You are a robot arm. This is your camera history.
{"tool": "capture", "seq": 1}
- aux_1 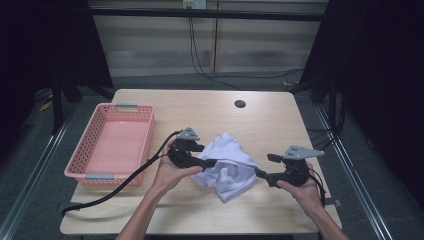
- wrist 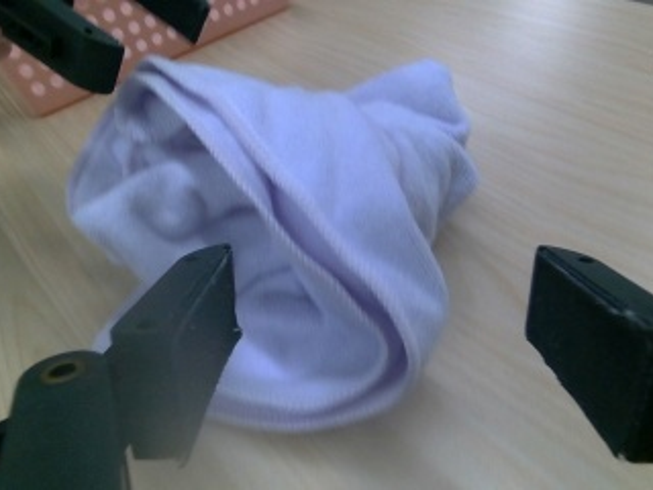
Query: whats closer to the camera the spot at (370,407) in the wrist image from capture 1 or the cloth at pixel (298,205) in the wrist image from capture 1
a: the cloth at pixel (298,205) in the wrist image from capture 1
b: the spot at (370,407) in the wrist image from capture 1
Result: a
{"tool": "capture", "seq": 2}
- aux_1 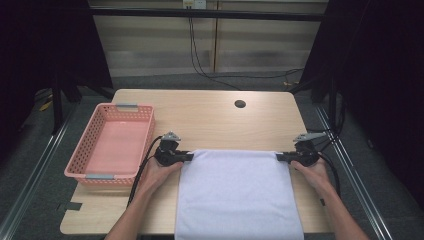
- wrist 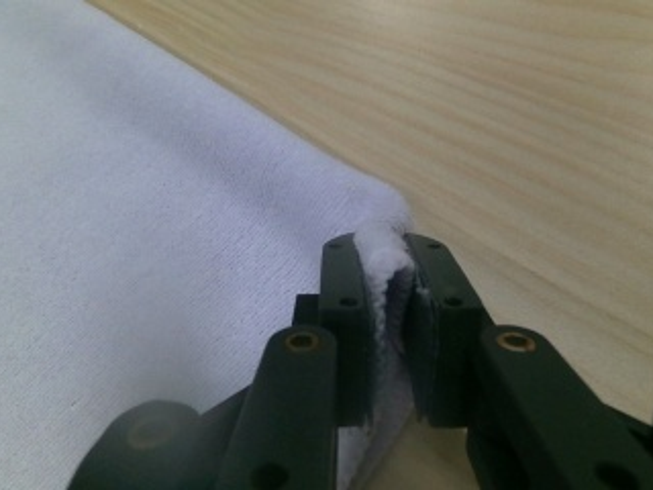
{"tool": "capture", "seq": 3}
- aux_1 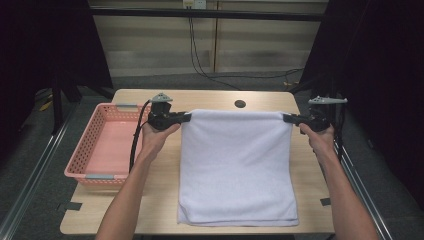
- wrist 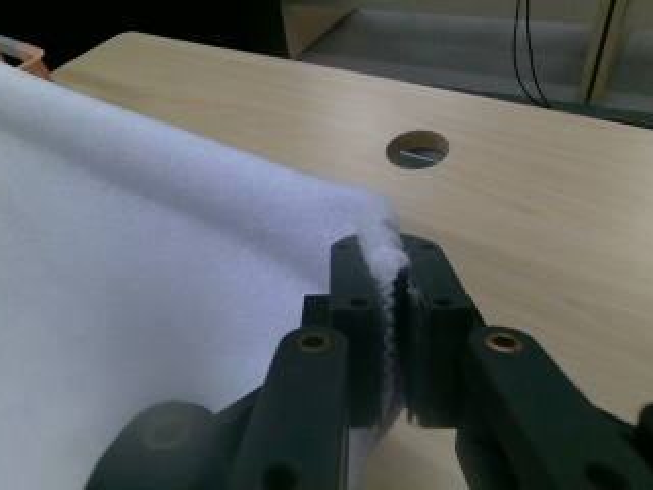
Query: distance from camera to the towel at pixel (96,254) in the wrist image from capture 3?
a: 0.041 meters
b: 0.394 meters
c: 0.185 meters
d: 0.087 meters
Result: c
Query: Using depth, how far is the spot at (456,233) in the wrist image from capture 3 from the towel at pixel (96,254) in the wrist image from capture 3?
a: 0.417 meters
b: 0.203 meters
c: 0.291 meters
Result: b
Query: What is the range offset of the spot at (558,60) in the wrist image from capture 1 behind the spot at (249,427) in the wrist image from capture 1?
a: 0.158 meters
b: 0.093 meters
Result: a
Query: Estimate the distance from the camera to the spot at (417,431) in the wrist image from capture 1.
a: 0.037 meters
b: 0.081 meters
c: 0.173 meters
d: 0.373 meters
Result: c
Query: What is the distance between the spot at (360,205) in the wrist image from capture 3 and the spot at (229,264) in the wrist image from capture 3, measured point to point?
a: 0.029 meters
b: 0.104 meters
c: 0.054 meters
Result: c
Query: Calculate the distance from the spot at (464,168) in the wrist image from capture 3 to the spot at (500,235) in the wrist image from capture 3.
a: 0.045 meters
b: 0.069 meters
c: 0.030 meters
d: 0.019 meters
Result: b
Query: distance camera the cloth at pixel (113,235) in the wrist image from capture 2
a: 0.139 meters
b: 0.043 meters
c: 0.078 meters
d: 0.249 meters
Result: a
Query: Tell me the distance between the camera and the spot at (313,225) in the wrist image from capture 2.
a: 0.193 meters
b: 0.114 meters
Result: b
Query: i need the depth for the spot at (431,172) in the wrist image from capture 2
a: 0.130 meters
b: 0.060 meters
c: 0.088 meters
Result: a
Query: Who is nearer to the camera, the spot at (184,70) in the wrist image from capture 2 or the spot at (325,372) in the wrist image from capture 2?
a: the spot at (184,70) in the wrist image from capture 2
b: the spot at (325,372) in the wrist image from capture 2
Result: b
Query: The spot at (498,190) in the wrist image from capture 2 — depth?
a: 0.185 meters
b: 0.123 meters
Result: b
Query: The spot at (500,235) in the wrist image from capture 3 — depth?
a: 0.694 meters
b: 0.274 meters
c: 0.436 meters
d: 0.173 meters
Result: b
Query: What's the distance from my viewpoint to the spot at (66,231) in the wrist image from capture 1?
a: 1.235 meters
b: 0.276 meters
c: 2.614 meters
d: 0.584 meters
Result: b
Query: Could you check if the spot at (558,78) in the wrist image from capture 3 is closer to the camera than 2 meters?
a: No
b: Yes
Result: b
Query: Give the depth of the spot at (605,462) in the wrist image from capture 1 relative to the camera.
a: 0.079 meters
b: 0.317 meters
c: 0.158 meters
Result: c
